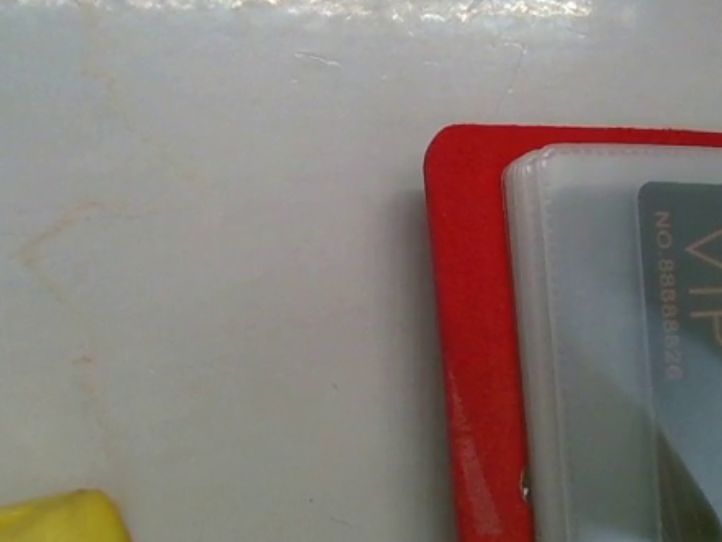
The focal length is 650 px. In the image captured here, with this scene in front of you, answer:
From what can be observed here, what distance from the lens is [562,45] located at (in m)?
0.11

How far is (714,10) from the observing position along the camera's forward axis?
0.12 m

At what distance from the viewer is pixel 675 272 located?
0.308ft

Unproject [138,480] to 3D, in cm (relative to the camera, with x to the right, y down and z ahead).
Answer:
(-3.2, 3.1, 9.5)

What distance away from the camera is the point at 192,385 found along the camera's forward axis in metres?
0.10

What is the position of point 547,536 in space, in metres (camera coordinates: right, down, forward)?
(0.026, 0.037, 0.088)

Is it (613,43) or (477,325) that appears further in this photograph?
(613,43)

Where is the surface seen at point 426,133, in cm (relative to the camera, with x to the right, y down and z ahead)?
(1.1, -2.3, 10.8)

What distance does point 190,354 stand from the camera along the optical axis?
0.322 feet

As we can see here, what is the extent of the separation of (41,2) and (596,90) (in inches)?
3.64

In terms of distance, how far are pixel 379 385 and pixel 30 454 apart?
0.05 m

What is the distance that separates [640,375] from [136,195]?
0.262ft

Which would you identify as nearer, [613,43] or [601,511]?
[601,511]

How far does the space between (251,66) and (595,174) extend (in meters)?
0.06

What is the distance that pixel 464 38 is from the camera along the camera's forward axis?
11.1 centimetres

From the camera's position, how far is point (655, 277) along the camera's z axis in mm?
93

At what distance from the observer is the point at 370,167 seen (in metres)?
0.11

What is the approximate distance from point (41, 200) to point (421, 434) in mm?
68

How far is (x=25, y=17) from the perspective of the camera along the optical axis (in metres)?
0.10
